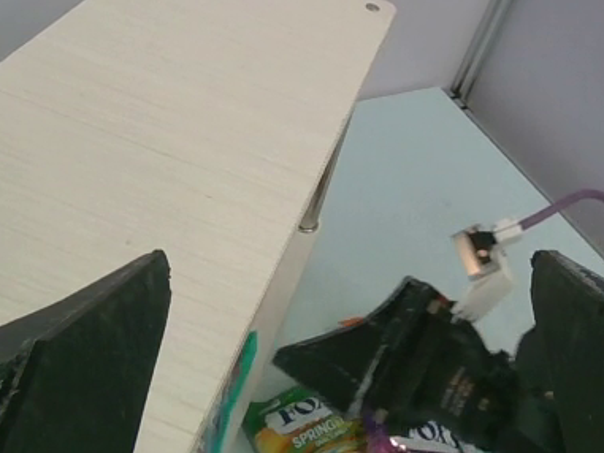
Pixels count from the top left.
**Find the distance between point (51, 338) and the camera. I need it in cm. Just the number.**
9.7

**Check if point (183, 233) is closer to camera than point (273, 379).**
yep

**Of point (504, 308) and point (344, 75), is the latter farther from the camera?**
nope

**What's the spatial distance between point (87, 73) and point (344, 75)? I need it in cm. Just the number.**
16.7

**Give me the direct distance from point (273, 379) to point (428, 35). I need it in cm. Just the number.**
60.9

**What's the straight distance from point (504, 308) over to point (183, 233)? I need it in cm. Just the number.**
56.9

